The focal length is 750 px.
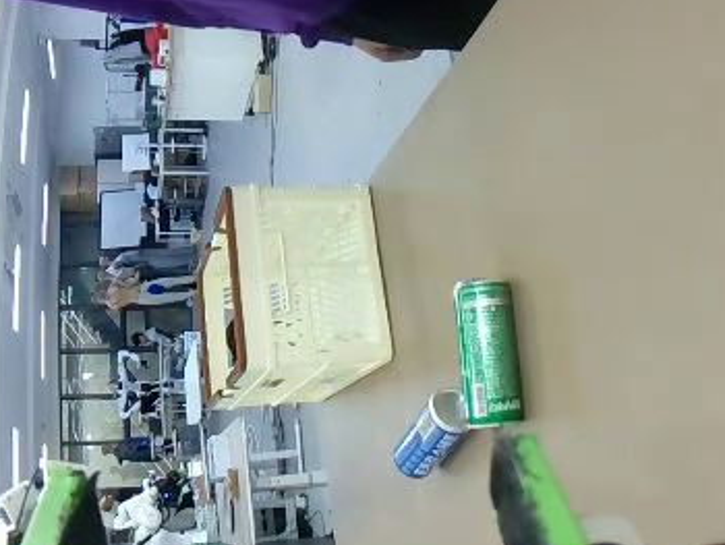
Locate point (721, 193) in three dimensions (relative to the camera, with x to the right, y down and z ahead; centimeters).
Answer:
(22.7, -4.8, 43.4)

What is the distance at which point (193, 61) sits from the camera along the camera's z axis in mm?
4523

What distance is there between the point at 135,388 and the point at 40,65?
2295 millimetres

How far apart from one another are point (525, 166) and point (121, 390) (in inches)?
174.16

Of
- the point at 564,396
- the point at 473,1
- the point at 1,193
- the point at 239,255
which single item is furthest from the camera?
the point at 1,193

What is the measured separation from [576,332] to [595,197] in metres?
0.109

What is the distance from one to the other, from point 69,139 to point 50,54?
63.9cm

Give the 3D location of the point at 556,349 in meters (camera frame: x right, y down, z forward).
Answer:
(0.165, 0.065, 0.620)

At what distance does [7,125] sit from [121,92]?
0.815m

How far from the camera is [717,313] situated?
1.433ft

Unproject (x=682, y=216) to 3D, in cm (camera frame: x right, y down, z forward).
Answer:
(21.4, -3.6, 46.8)

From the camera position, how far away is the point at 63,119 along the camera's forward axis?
15.374 ft

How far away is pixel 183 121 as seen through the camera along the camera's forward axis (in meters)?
4.875

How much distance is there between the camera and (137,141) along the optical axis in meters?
4.830

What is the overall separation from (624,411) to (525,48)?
33.8 cm

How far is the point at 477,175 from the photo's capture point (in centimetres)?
76.6

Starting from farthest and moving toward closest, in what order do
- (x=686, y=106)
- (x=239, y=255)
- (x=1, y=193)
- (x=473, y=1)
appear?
(x=1, y=193), (x=239, y=255), (x=473, y=1), (x=686, y=106)

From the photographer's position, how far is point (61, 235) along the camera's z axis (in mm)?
4614

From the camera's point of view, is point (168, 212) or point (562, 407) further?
point (168, 212)

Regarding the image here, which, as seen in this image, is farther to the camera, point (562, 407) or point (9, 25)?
point (9, 25)

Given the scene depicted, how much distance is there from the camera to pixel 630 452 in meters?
0.517

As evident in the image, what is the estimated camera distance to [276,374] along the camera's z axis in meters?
0.937

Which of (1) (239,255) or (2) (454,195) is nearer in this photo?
(2) (454,195)
